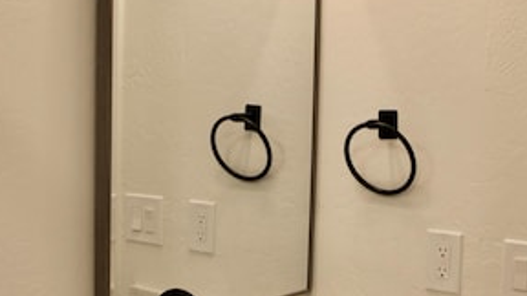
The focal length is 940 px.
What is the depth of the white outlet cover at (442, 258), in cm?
196.2
